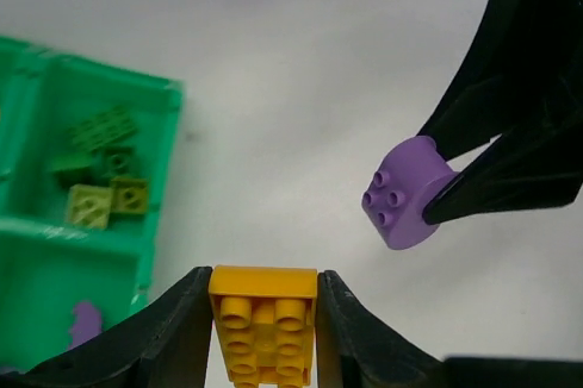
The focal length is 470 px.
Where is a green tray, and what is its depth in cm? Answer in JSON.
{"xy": [11, 266], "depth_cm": 36.9}
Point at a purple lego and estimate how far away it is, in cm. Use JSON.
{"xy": [414, 171], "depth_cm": 24.5}
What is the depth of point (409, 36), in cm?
59.1
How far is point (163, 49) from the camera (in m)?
0.488
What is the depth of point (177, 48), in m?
0.493
